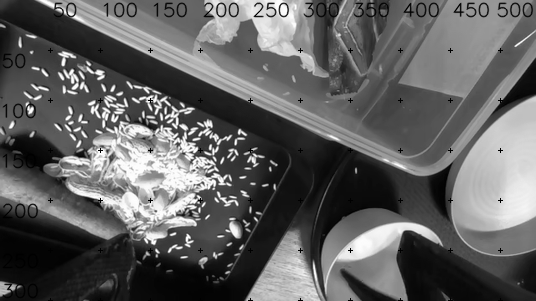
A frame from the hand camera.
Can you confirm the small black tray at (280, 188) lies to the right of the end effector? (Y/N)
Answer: Y
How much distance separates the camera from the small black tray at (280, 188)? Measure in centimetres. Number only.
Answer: 26
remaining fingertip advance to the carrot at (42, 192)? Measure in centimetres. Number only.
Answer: 10
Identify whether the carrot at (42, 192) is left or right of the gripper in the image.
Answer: left
